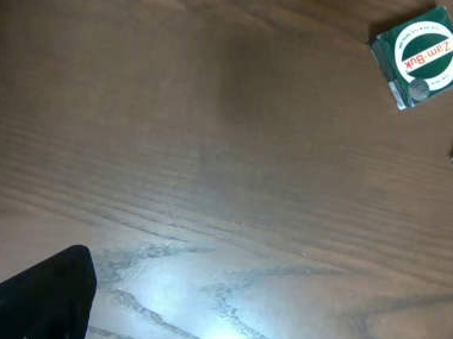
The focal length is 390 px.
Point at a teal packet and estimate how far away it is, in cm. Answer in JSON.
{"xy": [420, 52], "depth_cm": 30.4}
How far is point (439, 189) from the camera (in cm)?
32.7
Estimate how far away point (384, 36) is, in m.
0.305
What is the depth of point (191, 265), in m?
0.297
